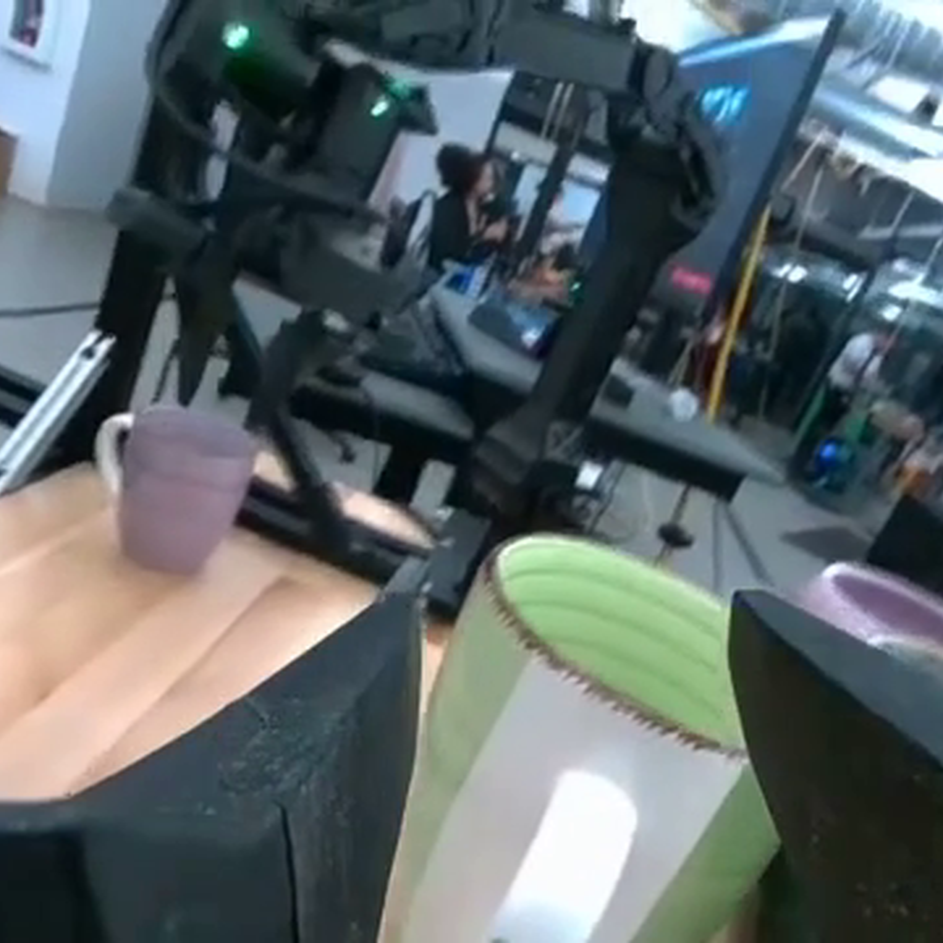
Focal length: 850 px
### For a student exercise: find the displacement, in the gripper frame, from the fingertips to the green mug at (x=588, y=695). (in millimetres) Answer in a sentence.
Your fingertips get to the green mug at (x=588, y=695) if you move the hand 5mm to the right, 37mm down and 36mm forward.

